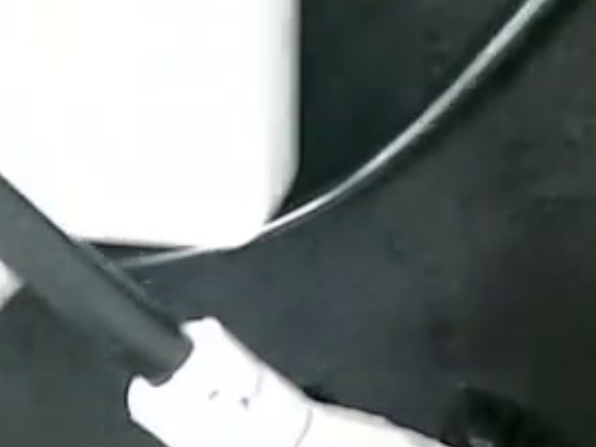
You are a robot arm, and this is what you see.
Q1. Seen from the camera, which is farther off, pixel (156, 277) or pixel (142, 96)?
A1. pixel (156, 277)

Q2. Seen from the camera, which is farther off, pixel (87, 279) or pixel (302, 56)?
A2. pixel (302, 56)

Q3. From this vantage point, how far off is the white two-prong plug at (271, 434)? A rough figure will do.
A3. 4 in

